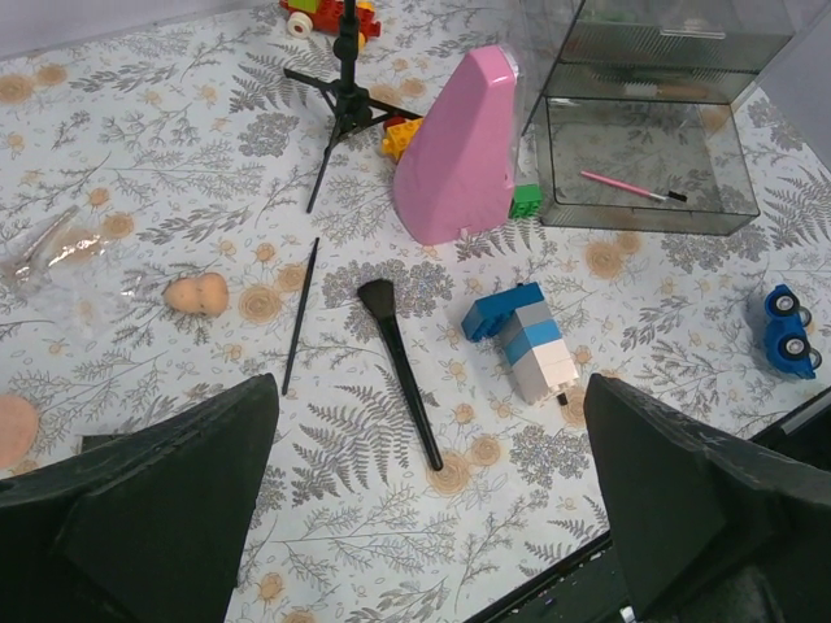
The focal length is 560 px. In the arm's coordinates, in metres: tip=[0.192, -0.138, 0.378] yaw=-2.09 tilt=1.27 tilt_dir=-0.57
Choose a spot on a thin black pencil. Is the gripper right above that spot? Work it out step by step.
Thin black pencil: pixel (309, 271)
Where the gripper would land: (362, 499)
Error right in the picture: about -0.063 m
Error up in the picture: about 0.213 m
Picture right, in the arm's axes = (cos(yaw), sin(yaw)) = (cos(-2.09), sin(-2.09)) = (-0.496, -0.868)
Picture up, in the arm's axes = (-sin(yaw), cos(yaw)) = (0.868, -0.496)
Move = error right * picture right + error up * picture up = -0.063 * (-0.496, -0.868) + 0.213 * (0.868, -0.496) = (0.216, -0.051) m
Goal = tip + move = (0.192, -0.138) + (0.216, -0.051) = (0.408, -0.189) m
Distance to move = sqrt(0.216^2 + (-0.051)^2) = 0.222 m
Lined up (within 0.02 m)? 0.222 >= 0.02, so no
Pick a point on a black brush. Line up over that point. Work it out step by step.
Black brush: pixel (378, 291)
Where the gripper would land: (362, 499)
Error right in the picture: about 0.005 m
Error up in the picture: about 0.192 m
Picture right, in the arm's axes = (cos(yaw), sin(yaw)) = (cos(-2.09), sin(-2.09)) = (-0.496, -0.868)
Picture up, in the arm's axes = (-sin(yaw), cos(yaw)) = (0.868, -0.496)
Move = error right * picture right + error up * picture up = 0.005 * (-0.496, -0.868) + 0.192 * (0.868, -0.496) = (0.164, -0.100) m
Goal = tip + move = (0.192, -0.138) + (0.164, -0.100) = (0.356, -0.238) m
Distance to move = sqrt(0.164^2 + (-0.100)^2) = 0.192 m
Lined up already (within 0.02 m)? 0.192 >= 0.02, so no
